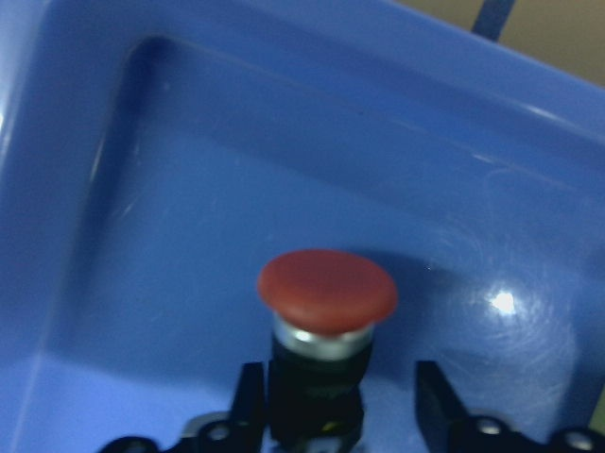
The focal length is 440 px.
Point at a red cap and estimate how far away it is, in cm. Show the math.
Location: (324, 292)
Opposite edges: (259, 292), (396, 292)
Span in pixels = 396 - 259 = 137 px
True span ≈ 3.7 cm
Depth = focal length · true span / span in pixels = 440 · 3.7 / 137 = 11.9 cm
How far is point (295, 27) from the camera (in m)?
0.118
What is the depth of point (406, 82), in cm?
12.7
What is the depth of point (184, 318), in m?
0.155
